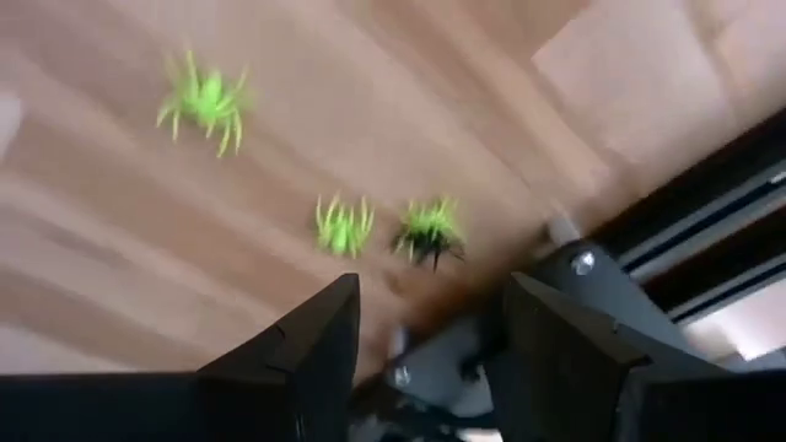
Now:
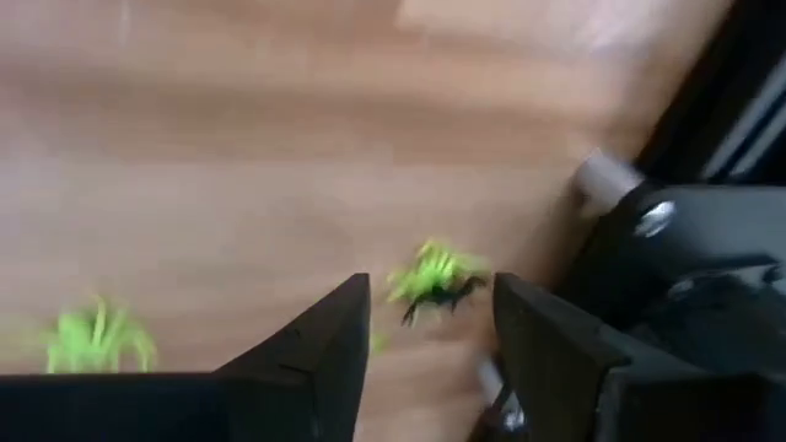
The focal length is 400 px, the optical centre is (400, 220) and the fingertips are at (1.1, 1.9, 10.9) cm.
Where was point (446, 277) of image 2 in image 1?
[437, 231]
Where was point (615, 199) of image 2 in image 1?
[567, 242]
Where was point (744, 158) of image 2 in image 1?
[642, 267]
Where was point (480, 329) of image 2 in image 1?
[421, 296]
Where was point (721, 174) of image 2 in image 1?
[627, 269]
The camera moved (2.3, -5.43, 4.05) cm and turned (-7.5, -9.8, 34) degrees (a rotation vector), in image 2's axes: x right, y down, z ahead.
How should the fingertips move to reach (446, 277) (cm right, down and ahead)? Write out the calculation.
Same point in image 1: (437, 231)
Lens distortion: small
With the camera's turn undone = (437, 231) rotated by (7.5, 9.8, -34) degrees = (489, 137)
Parallax in y = 137 - 277 = -140 px
Pixels from centre = 137 - 220 = -83 px
Depth = (focal length * move down - pixels from centre * move ahead) / parallax = (400 * (-5.43) - (-83) * 4.05) / (-140) = (-2172 - (-336.15)) / (-140) = -1835.85 / (-140) = 13.1 cm
Right of the camera = (x - centre x) * depth / focal length = (446 - 400) * 13.1 / 400 = 1.5 cm
Down from the camera = (y - centre y) * depth / focal length = (277 - 220) * 13.1 / 400 = 1.9 cm
From the fingertips = (right, down, depth) - fingertips = (1.5, 1.9, 13.1) - (1.1, 1.9, 10.9) = (0.4, 0.0, 2.2) cm
Is that point where the fingertips would close? no
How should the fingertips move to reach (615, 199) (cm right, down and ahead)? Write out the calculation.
Same point in image 1: (567, 242)
Lens distortion: small
With the camera's turn undone = (567, 242) rotated by (7.5, 9.8, -34) degrees = (620, 63)
Parallax in y = 63 - 199 = -136 px
Pixels from centre = 63 - 220 = -157 px
Depth = (focal length * move down - pixels from centre * move ahead) / parallax = (400 * (-5.43) - (-157) * 4.05) / (-136) = (-2172 - (-635.85)) / (-136) = -1536.15 / (-136) = 11.3 cm
Right of the camera = (x - centre x) * depth / focal length = (615 - 400) * 11.3 / 400 = 6.1 cm
Down from the camera = (y - centre y) * depth / focal length = (199 - 220) * 11.3 / 400 = -0.6 cm
From the fingertips = (right, down, depth) - fingertips = (6.1, -0.6, 11.3) - (1.1, 1.9, 10.9) = (5.0, -2.5, 0.4) cm
Is that point where the fingertips would close? no
